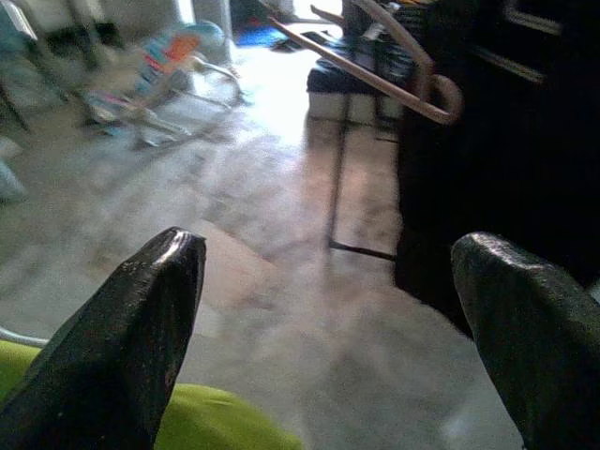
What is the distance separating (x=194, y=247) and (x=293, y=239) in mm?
992

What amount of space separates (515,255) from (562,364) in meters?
0.025

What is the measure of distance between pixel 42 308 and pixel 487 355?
42.88 inches

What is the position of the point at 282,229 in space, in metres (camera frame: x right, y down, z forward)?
(-0.053, 0.020, 1.115)

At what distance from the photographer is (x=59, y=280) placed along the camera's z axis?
0.987 meters

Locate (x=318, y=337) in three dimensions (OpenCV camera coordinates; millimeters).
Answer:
(39, 258, 859)

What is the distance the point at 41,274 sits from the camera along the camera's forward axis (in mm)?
1006

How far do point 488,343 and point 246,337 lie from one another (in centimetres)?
83.1

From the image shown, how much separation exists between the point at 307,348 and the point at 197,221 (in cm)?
53.0

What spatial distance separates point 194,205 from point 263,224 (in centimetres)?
24.7

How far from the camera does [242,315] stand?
2.965 ft

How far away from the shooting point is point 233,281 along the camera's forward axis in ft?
3.208

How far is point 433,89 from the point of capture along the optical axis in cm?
38.2

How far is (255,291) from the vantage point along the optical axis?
95.4 centimetres

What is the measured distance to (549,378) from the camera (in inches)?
2.58

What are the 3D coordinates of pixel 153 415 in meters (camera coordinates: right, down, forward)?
(-0.027, 0.036, 0.070)

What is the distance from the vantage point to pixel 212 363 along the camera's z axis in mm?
825

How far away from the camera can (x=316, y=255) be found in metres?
1.034

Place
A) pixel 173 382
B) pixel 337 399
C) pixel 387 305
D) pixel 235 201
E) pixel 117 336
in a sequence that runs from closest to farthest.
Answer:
pixel 117 336
pixel 173 382
pixel 337 399
pixel 387 305
pixel 235 201

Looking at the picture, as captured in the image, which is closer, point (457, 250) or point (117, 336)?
point (117, 336)

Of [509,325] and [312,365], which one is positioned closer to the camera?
[509,325]

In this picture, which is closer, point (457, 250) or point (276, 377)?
point (457, 250)

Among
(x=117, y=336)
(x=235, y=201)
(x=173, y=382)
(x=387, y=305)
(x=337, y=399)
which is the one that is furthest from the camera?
(x=235, y=201)
